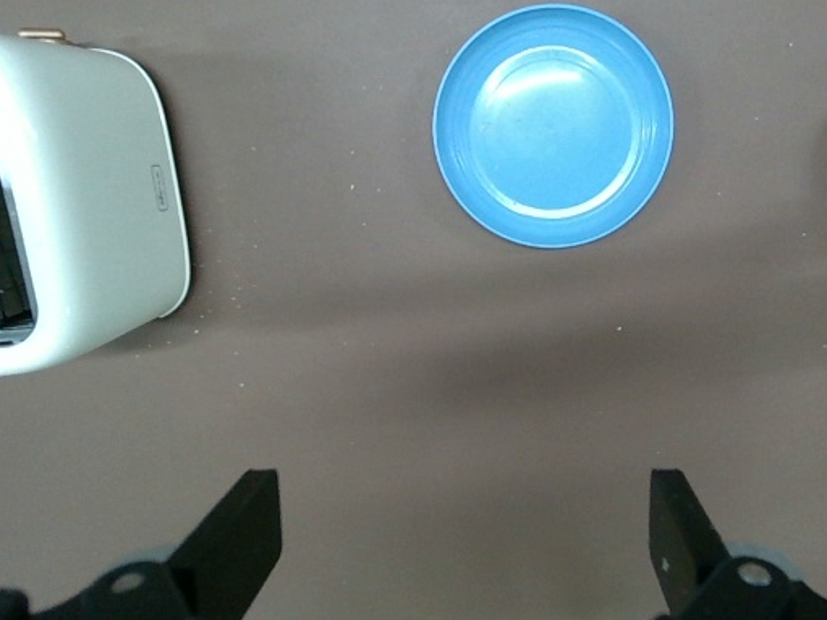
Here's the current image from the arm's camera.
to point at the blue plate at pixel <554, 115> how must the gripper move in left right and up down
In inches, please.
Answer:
Right: 2.0 in, then up: 5.5 in.
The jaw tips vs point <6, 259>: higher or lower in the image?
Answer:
Lower.
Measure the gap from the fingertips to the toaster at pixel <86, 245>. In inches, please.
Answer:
About 14.7 in.
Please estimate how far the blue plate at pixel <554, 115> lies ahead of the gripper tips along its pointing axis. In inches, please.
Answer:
About 15.0 in.
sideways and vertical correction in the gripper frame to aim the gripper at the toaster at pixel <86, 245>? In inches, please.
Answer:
Left: 10.6 in, then up: 1.6 in.
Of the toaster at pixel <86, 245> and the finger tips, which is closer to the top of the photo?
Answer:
The toaster at pixel <86, 245>.
